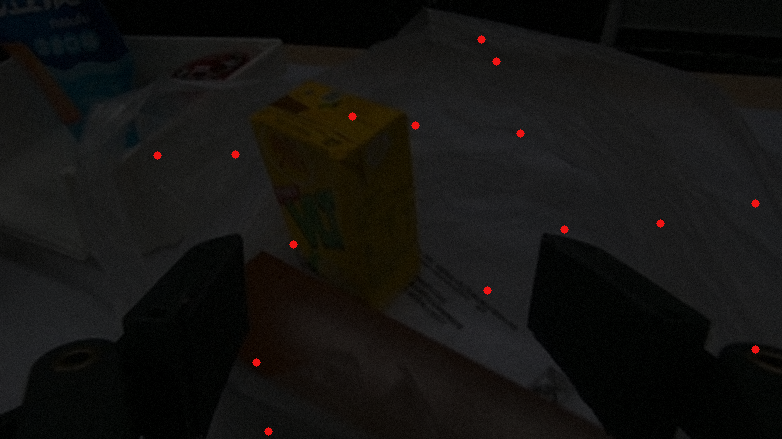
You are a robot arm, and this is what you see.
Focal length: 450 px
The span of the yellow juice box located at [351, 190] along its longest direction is 0.12 m.
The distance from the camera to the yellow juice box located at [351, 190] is 0.19 m.
